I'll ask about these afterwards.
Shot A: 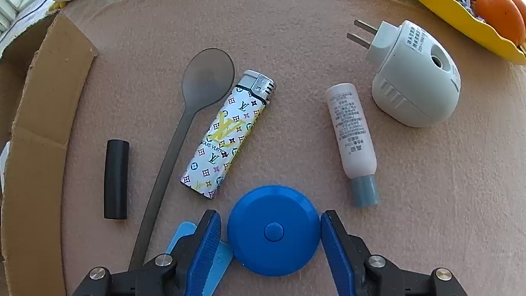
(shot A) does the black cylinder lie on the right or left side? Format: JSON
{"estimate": "left"}
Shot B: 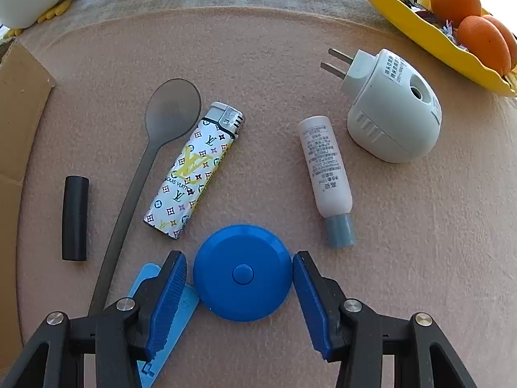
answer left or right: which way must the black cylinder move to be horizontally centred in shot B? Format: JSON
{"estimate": "right"}
